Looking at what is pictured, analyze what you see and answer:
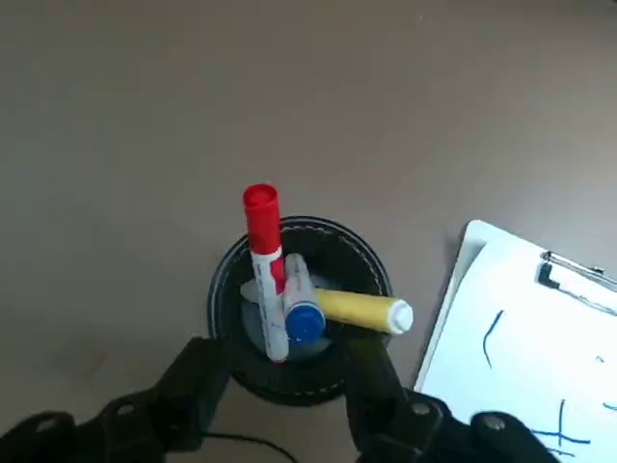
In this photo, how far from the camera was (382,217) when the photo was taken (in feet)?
0.962

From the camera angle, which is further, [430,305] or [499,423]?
[430,305]

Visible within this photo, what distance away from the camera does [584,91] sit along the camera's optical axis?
1.106 feet

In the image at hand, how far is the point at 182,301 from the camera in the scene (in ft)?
0.872

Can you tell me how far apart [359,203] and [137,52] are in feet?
0.715

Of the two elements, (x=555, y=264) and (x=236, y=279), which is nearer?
(x=236, y=279)

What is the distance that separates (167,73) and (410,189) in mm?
218

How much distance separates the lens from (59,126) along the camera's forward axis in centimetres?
28.2

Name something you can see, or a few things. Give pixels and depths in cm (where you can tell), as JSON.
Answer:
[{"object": "red-topped pen", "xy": [262, 232], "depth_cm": 16.0}, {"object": "bench", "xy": [146, 116], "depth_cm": 29.1}, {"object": "black pen cup", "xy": [289, 384]}]

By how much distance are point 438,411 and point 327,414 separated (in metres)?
0.183

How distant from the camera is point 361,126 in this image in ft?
1.009

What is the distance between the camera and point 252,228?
0.522 feet

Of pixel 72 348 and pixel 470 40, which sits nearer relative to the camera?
pixel 72 348

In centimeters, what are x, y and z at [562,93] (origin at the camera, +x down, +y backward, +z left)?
(-12.9, -33.4, -22.7)

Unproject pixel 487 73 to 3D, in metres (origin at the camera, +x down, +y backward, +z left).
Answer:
(-0.145, -0.331, -0.157)

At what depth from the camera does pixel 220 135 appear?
294 millimetres

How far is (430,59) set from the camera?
328 mm

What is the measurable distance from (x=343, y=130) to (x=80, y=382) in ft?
0.871
